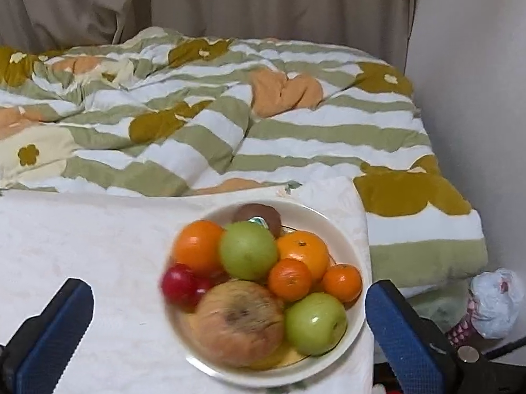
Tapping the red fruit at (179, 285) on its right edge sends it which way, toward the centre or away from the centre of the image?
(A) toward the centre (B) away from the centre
(B)
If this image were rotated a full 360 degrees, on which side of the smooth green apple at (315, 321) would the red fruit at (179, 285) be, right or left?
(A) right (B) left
(B)
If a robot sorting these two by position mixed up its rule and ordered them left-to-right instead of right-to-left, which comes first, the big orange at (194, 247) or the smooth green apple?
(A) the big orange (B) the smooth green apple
(A)
